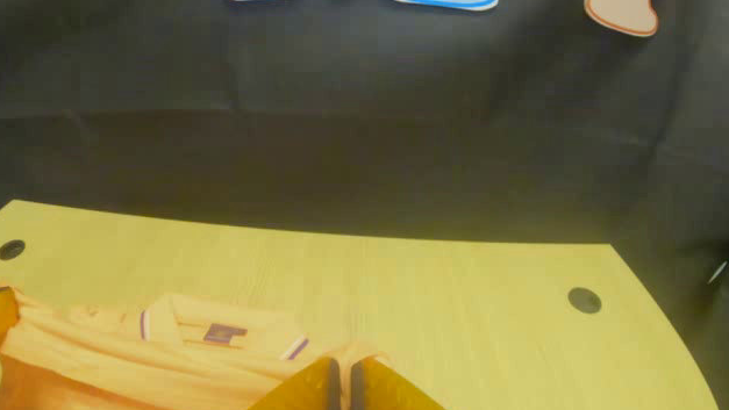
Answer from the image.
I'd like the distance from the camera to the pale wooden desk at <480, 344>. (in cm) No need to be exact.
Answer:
I'd say 37 cm.
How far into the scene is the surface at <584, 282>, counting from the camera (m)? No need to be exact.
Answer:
Depth: 0.46 m.
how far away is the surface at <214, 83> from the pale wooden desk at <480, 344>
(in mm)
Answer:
Around 488 mm, point to point.
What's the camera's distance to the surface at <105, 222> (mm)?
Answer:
489 mm from the camera.
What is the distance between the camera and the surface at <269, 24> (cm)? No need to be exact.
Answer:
It's 40 cm away.
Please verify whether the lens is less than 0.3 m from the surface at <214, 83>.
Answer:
No
